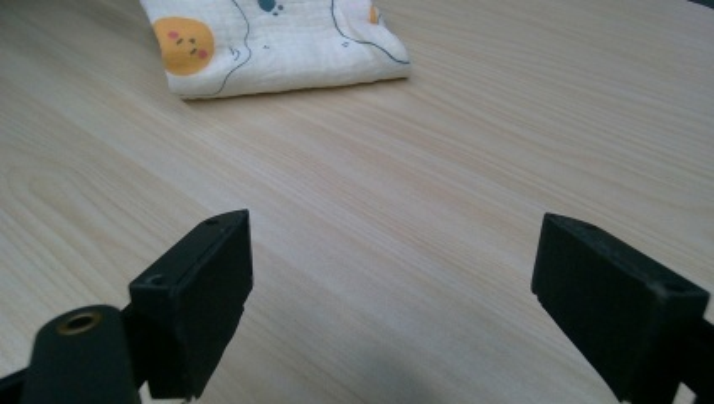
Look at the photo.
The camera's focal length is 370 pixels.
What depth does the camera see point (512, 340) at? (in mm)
I'd say 146 millimetres.

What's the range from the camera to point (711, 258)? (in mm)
About 181 millimetres from the camera.

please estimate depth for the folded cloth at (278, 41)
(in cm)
It's 22.3 centimetres away.

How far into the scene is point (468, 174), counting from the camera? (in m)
0.203 metres.

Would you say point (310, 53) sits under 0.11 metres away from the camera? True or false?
False

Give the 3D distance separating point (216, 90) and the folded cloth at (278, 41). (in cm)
About 4.9 centimetres apart.

